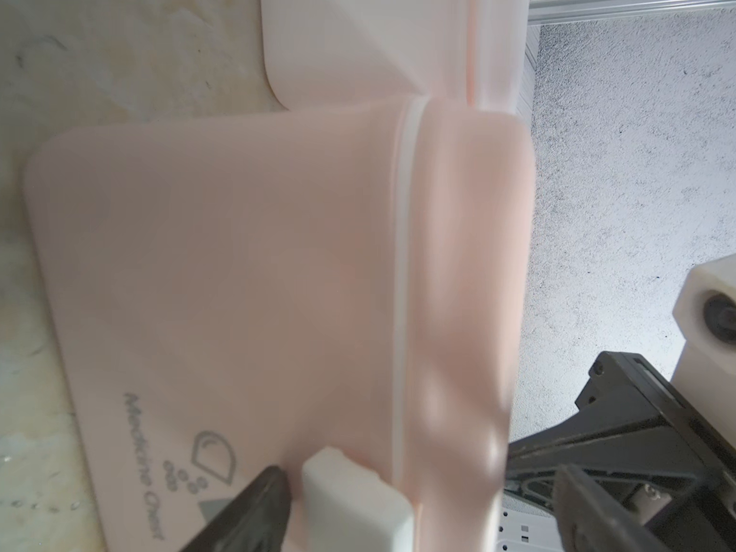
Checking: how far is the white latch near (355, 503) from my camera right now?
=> 7.3cm
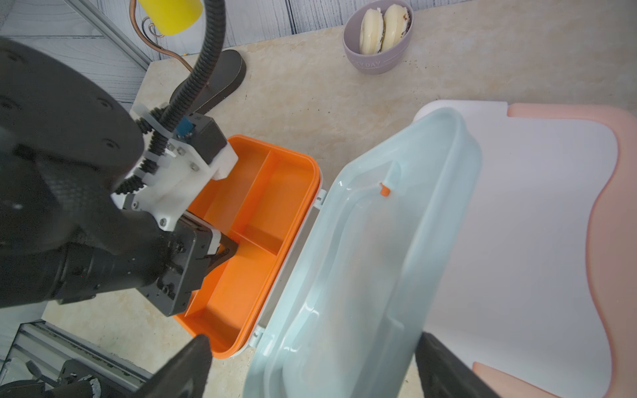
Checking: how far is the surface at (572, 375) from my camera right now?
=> 12.6cm
